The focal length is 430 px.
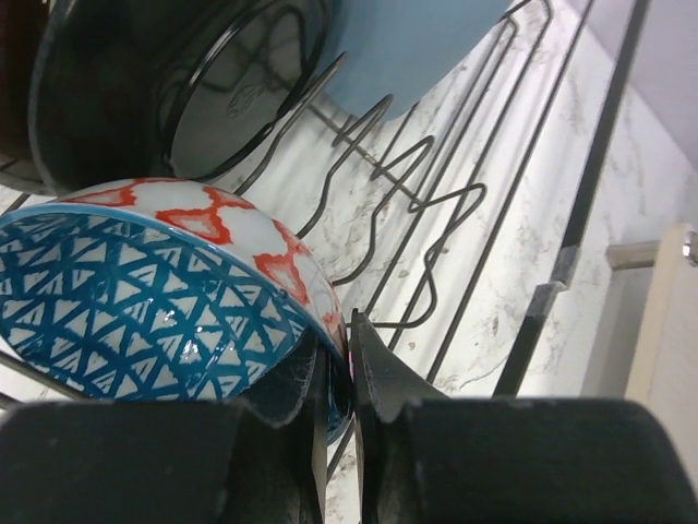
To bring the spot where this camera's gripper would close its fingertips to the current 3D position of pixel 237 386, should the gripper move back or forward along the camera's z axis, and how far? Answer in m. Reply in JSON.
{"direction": "forward", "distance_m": 0.022}

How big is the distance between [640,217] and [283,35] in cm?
44.8

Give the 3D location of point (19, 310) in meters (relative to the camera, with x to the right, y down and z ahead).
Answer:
(-0.103, 0.015, 0.133)

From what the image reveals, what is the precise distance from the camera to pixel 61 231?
0.432ft

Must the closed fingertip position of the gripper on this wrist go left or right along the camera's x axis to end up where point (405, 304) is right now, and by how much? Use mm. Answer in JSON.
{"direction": "right", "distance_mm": 40}

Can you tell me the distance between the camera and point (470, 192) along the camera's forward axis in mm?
326

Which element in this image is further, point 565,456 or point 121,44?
point 121,44

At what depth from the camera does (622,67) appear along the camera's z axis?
0.452 metres

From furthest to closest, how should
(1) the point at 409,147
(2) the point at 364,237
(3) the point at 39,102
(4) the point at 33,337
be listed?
(1) the point at 409,147
(2) the point at 364,237
(4) the point at 33,337
(3) the point at 39,102

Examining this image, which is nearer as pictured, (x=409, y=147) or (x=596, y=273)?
(x=409, y=147)

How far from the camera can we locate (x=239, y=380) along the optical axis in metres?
0.171

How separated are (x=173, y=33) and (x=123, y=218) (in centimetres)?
5.7

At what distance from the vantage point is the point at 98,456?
32mm

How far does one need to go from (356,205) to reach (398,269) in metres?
0.051

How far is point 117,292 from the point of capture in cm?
15.6

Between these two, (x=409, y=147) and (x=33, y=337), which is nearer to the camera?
(x=33, y=337)

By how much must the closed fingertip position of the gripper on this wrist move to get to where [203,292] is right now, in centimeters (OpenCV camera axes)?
(-5.5, -0.9, 1.9)

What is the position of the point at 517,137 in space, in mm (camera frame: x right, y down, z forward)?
(145, -107, 362)

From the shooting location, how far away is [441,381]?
0.956 feet

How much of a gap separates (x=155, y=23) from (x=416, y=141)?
0.220 m

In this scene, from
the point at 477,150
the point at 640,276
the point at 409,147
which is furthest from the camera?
the point at 640,276

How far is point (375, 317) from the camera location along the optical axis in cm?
27.1

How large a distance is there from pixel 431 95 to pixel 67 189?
0.262 meters

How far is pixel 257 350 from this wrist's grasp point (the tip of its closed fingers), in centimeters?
4.4

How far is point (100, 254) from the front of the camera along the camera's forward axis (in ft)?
0.483

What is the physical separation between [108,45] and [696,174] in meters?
0.652

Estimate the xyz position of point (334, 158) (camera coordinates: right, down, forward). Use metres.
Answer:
(-0.008, -0.066, 0.269)
